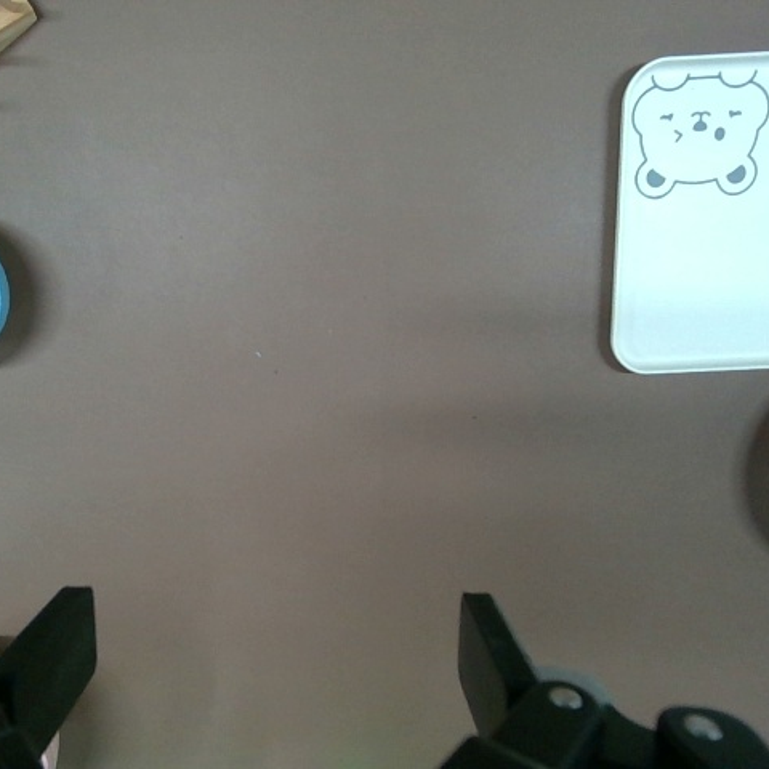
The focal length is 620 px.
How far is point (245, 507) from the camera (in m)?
0.602
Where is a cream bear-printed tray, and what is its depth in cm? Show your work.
Pixel: (720, 239)
Edges: (718, 55), (718, 369)
Span in pixels = 369 − 55 = 314 px
Actual span ≈ 26.7 cm
Distance from the camera = focal length × actual span / span in pixels = 620 × 26.7 / 314 = 52.7 cm
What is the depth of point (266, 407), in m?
0.582
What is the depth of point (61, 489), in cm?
60.1
